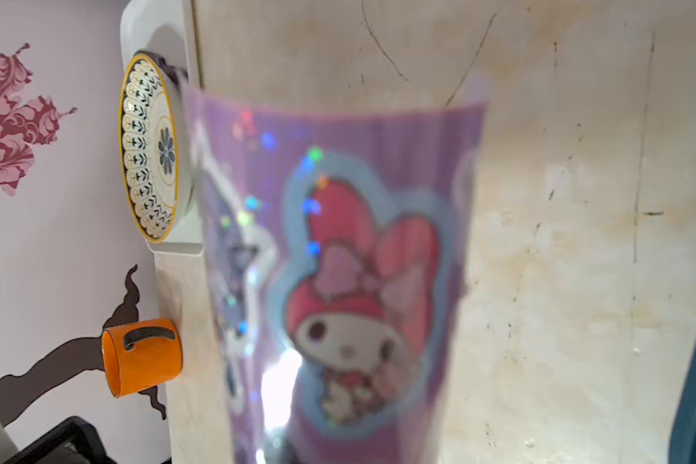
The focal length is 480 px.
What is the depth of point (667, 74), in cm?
18.4
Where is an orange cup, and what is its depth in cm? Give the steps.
Pixel: (141, 349)
Edge pixels: (135, 323), (149, 386)
Span in the image = sqrt((149 - 135)**2 + (386 - 323)**2) = 65 px
Physical span ~ 8.1 cm
Distance from the camera = focal length * physical span / span in the image = 480 * 8.1 / 65 = 59.8 cm
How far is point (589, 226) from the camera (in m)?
0.214
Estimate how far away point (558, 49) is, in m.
0.215
